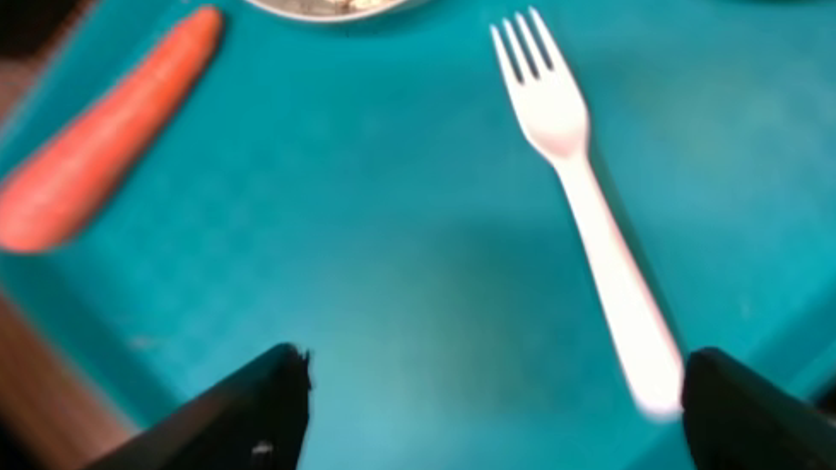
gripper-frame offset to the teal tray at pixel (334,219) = left 0.068 m, down 0.043 m and forward 0.130 m
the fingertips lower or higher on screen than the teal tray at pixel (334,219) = lower
